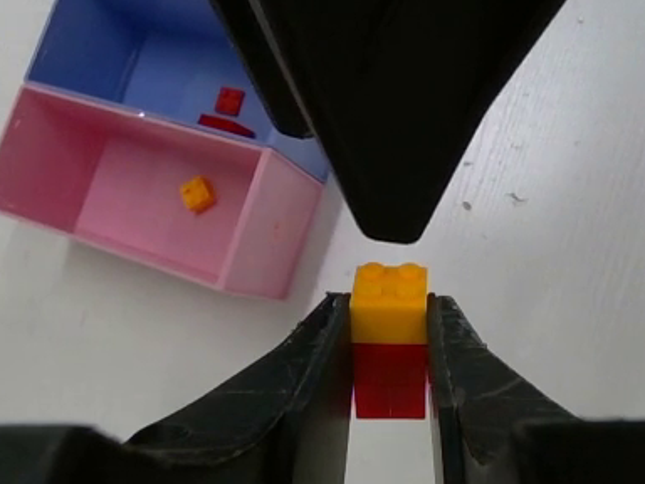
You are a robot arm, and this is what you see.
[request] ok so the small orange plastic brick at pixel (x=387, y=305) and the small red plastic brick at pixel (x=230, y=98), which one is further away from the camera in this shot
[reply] the small red plastic brick
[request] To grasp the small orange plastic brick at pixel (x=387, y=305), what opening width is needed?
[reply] around 1.5cm
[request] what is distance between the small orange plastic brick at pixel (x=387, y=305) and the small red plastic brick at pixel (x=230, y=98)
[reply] around 31.7cm
